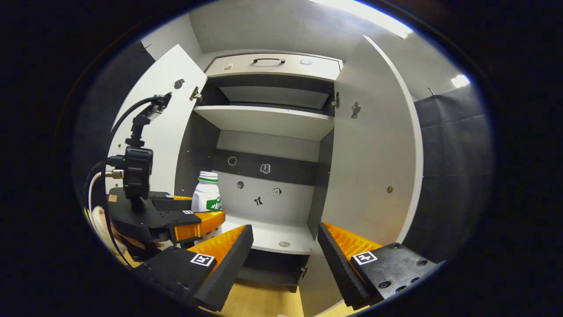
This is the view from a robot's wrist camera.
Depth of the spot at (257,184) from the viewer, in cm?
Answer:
59 centimeters
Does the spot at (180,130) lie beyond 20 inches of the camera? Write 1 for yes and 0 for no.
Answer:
0
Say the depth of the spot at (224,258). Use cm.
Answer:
7 centimeters
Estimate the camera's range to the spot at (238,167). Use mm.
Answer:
601 millimeters
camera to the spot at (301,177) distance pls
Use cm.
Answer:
59 centimeters
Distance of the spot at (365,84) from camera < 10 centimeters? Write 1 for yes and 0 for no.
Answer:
0
